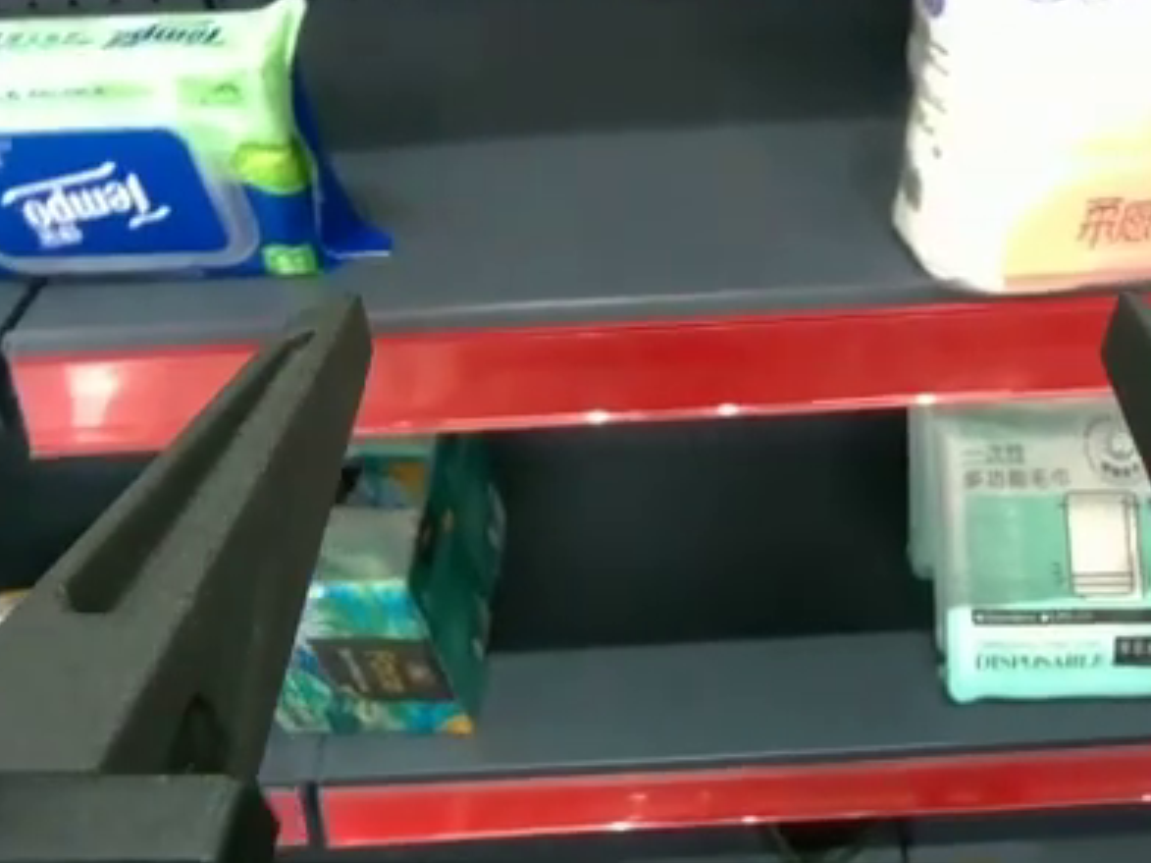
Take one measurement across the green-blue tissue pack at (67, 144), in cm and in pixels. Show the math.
Actual size ≈ 9.6 cm
Endpoints: (66, 275), (68, 19)
Size in pixels = √((68 - 66)² + (275 - 19)²) = 256 px
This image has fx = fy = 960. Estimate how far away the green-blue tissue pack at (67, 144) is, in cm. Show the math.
Distance = focal length × actual size / size in pixels = 960 × 9.6 / 256 = 36.0 cm
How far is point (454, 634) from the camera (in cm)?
59.4
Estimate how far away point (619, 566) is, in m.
0.72
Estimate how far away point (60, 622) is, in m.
0.08
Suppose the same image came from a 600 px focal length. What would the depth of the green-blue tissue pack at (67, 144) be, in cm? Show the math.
Distance = focal length × actual size / size in pixels = 600 × 9.6 / 256 = 22.5 cm
